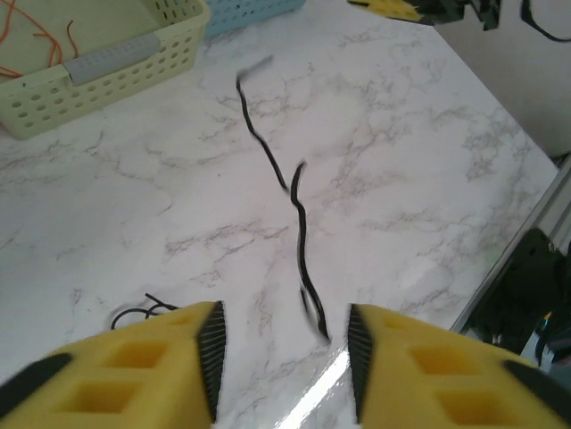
> gap between jaw tips and the blue basket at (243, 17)?
Something like 42.5 cm.
